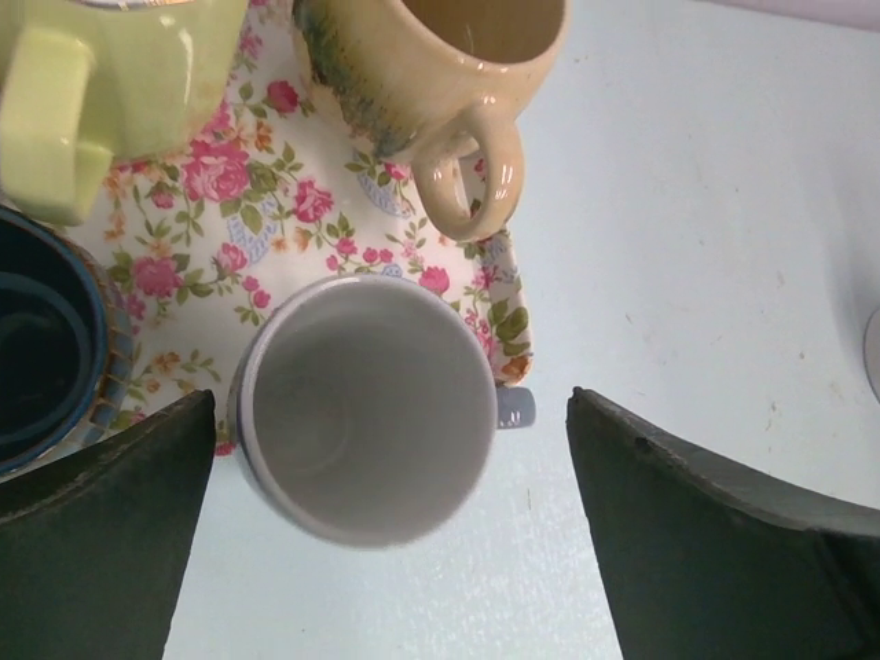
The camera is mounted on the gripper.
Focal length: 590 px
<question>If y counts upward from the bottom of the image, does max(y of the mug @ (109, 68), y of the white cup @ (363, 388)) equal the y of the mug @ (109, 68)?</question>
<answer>yes</answer>
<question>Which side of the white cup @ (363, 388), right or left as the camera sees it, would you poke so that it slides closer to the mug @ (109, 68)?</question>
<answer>right</answer>
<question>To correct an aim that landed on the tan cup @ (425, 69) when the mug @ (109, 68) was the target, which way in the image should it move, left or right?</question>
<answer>left</answer>
